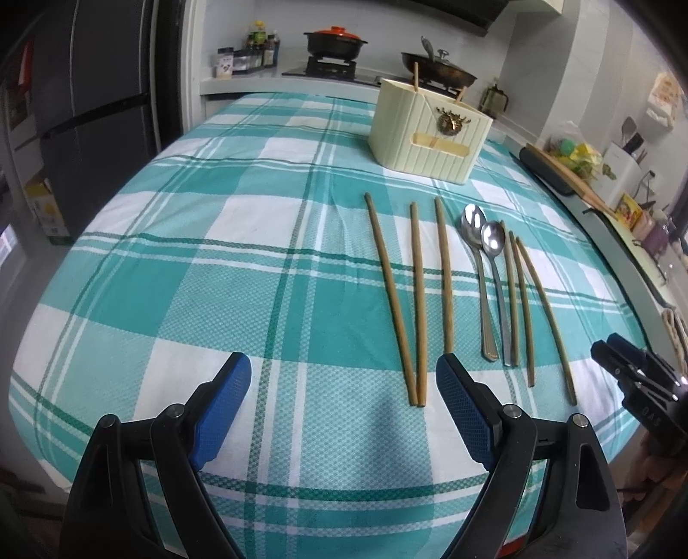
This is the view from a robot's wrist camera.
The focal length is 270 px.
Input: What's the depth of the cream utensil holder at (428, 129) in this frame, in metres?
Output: Approximately 0.298 metres
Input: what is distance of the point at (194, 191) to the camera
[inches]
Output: Approximately 9.7 inches
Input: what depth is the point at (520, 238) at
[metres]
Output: Approximately 0.305 metres
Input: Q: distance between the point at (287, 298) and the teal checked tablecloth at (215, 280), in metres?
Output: Approximately 0.056 metres
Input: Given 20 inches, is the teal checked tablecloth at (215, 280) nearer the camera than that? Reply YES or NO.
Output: YES
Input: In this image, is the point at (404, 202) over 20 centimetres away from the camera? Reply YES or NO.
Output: YES
